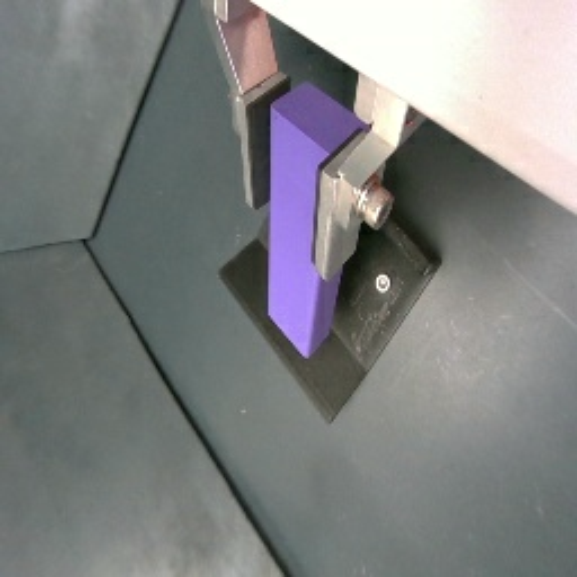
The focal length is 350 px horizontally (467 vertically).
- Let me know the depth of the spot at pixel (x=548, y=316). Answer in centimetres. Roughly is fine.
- 21 cm
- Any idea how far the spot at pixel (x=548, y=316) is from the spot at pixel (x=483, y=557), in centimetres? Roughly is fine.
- 13 cm
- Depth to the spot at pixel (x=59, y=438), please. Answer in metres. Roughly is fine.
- 0.32 m
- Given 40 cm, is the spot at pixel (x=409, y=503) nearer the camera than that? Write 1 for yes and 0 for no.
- 1
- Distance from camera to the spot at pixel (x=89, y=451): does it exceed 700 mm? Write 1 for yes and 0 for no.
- 0
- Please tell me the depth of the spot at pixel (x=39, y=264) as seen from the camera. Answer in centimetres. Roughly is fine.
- 39 cm
